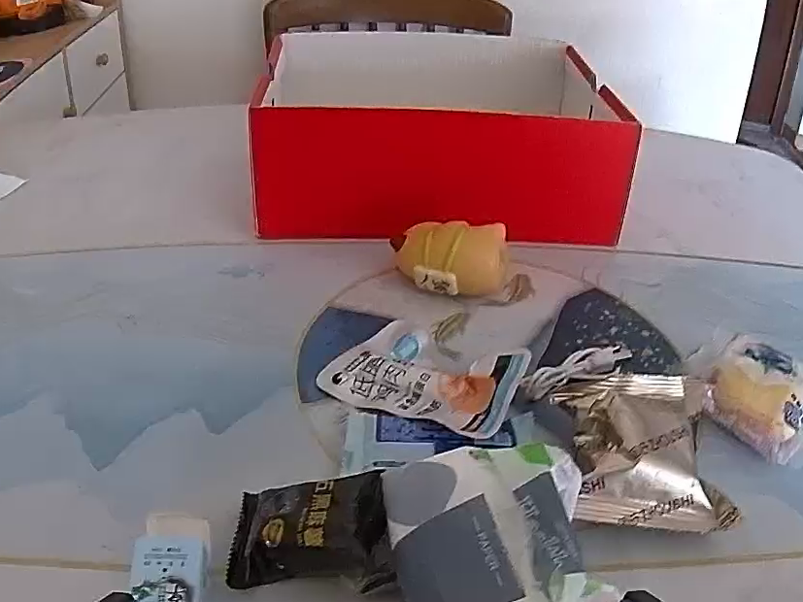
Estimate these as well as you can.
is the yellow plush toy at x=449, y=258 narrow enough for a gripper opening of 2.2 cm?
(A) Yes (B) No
B
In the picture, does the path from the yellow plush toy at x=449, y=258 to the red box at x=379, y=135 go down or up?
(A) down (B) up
B
